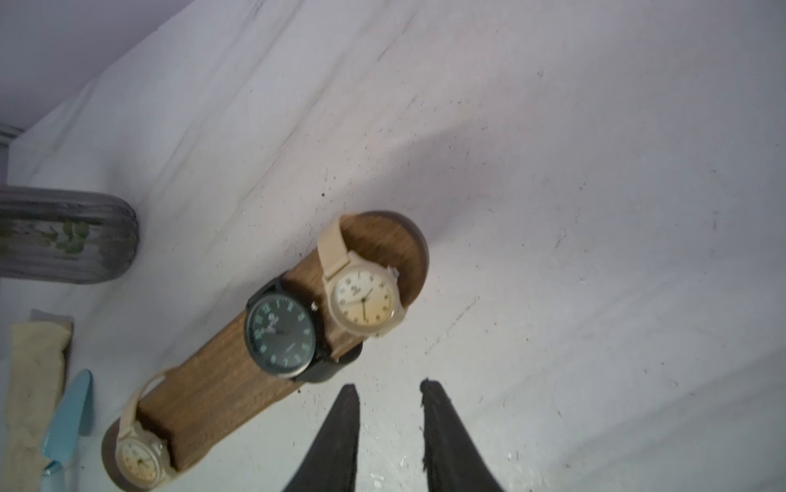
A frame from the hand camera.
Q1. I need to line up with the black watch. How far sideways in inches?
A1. left: 2.0

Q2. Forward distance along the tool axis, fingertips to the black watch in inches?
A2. 1.6

